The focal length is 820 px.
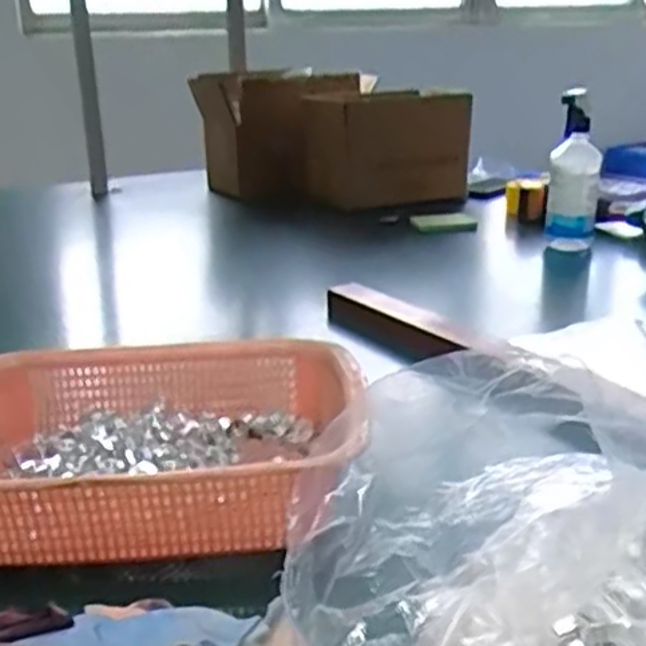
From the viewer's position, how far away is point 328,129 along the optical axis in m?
1.402

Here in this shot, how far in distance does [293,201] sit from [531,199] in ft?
1.406

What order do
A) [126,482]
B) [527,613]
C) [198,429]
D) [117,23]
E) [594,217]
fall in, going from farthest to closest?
1. [117,23]
2. [594,217]
3. [198,429]
4. [126,482]
5. [527,613]

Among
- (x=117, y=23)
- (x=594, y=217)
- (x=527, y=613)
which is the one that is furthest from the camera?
(x=117, y=23)

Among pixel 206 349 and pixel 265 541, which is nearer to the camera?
pixel 265 541

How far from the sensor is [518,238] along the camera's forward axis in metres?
1.328

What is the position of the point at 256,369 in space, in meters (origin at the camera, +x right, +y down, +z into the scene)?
(-0.052, 0.036, 0.638)

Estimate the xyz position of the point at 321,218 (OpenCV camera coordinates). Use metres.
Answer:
(-0.003, -0.181, 1.442)

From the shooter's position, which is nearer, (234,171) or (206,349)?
(206,349)

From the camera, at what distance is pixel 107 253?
4.861ft

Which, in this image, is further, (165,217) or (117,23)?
(117,23)

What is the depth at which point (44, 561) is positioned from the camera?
475 mm

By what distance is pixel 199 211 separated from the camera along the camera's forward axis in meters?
1.518

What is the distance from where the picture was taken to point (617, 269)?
4.059 feet

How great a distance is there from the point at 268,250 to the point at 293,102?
10.37 inches

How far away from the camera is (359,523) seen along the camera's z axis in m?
0.397

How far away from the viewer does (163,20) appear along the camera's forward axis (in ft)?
6.482

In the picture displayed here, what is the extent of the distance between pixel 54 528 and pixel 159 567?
79 millimetres

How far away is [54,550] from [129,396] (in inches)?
7.20

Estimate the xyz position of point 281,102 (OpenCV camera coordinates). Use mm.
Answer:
(-70, -371, 1403)

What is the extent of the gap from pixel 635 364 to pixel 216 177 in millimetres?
867

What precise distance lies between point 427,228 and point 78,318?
717 mm

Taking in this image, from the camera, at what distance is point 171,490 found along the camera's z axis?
0.451 m
